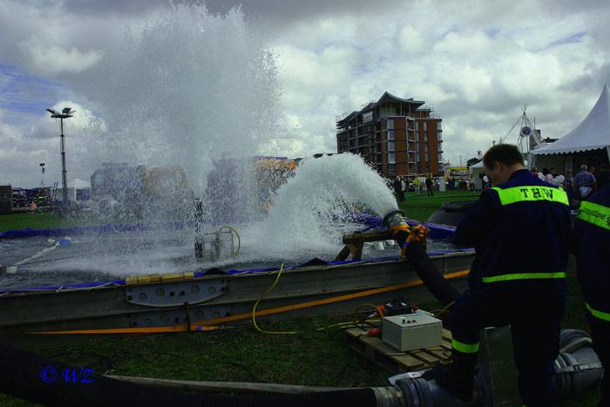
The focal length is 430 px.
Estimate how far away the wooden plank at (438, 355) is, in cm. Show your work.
Edge pixels: (424, 352), (449, 348)
Physical size ≈ 25.3 cm
Size in pixels = √((449 − 424)² + (352 − 348)²) = 25 px
Distance = focal length × physical size / size in pixels = 430 × 25.3 / 25 = 435.2 cm
